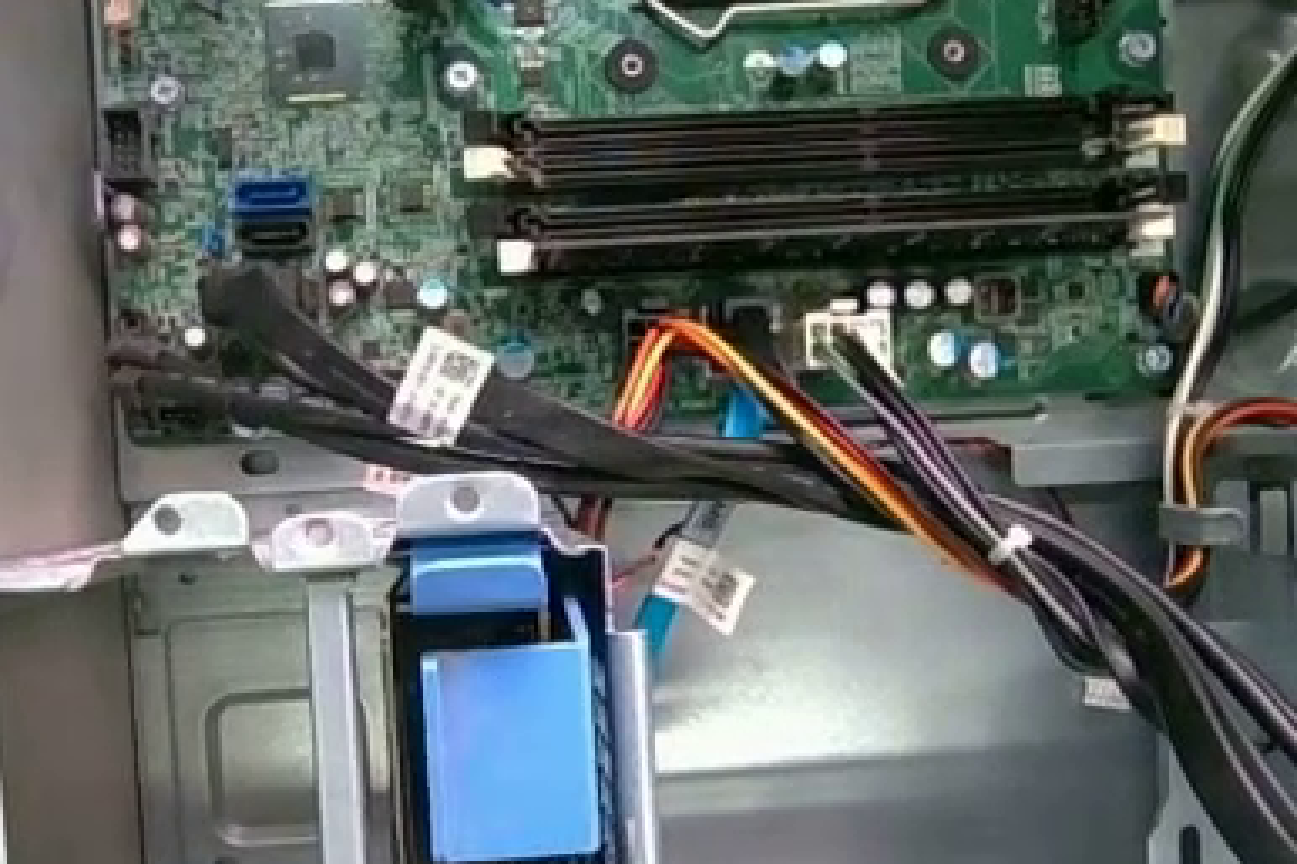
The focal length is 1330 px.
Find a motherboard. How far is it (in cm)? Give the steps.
Position in the image: (542, 18)
Edges: (99, 45), (1160, 45)
Span in the image = 1160 - 99 = 1061 px
Actual span ≈ 24.2 cm
Depth = focal length · actual span / span in the image = 1330 · 24.2 / 1061 = 30.3 cm
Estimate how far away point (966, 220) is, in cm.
29.3
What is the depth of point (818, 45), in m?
0.302
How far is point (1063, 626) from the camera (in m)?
0.248
